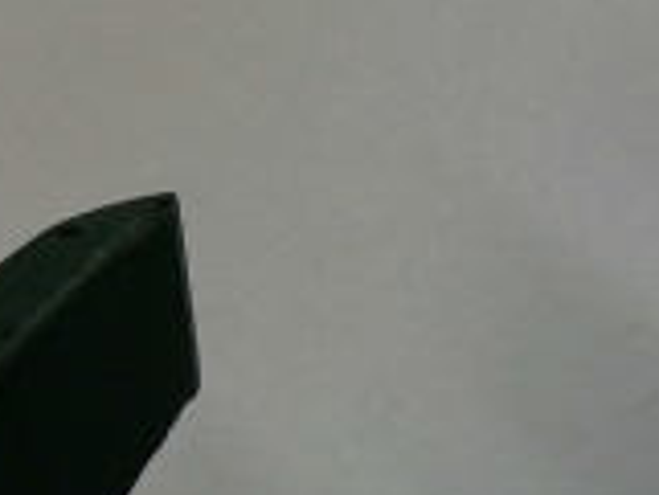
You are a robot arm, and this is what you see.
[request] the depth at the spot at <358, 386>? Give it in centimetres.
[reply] Approximately 15.5 cm.
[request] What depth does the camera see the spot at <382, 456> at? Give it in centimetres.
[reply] Approximately 14.6 cm.
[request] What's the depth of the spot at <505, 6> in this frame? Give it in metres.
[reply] Approximately 0.192 m.
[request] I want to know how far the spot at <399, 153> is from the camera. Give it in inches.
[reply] Approximately 7.1 in.
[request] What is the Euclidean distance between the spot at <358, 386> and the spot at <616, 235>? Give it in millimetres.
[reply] Approximately 51 mm.
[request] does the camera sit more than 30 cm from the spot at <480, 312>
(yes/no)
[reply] No.
